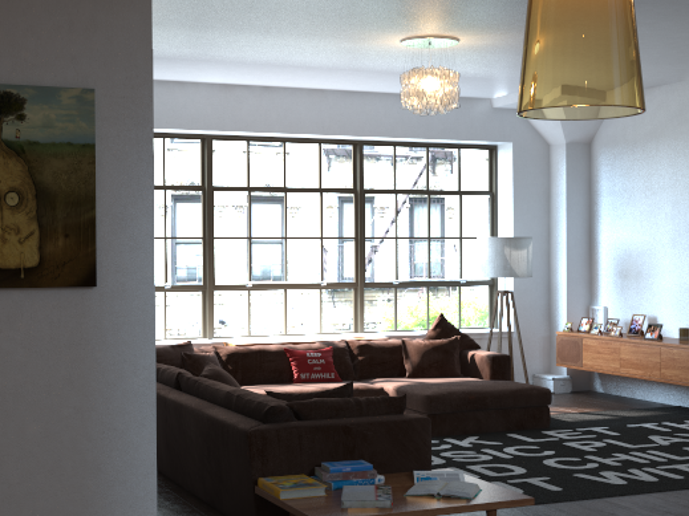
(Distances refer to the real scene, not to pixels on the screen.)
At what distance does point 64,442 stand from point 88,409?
0.12 m

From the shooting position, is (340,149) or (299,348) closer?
(299,348)

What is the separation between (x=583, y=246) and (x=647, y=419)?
2.63 meters

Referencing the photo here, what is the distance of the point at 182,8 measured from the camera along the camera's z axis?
7501mm

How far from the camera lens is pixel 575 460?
7.98 meters

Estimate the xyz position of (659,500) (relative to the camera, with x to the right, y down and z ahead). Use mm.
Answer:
(1808, 1396, 6716)

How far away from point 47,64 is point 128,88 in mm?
251

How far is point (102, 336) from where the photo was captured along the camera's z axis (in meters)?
3.62

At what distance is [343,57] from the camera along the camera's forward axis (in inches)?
370

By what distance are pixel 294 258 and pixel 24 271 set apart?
26.3ft

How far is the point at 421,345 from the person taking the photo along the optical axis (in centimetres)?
1031

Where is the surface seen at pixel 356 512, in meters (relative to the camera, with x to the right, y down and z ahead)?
(0.05, 1.14, 5.26)

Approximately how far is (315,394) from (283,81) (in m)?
4.76

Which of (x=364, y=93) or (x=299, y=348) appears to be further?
(x=364, y=93)

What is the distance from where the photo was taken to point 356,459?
6.12 meters

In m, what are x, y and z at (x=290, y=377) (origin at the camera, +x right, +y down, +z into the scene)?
(-0.46, 1.01, 9.95)

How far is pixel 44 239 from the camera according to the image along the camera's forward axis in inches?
139

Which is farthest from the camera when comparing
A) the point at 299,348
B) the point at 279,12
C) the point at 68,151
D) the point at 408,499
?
the point at 299,348

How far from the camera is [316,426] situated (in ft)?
19.9

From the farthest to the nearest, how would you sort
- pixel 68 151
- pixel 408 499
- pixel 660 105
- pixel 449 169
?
pixel 449 169
pixel 660 105
pixel 408 499
pixel 68 151

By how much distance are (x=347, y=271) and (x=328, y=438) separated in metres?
5.71

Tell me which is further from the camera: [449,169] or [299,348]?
[449,169]

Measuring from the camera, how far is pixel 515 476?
743 centimetres
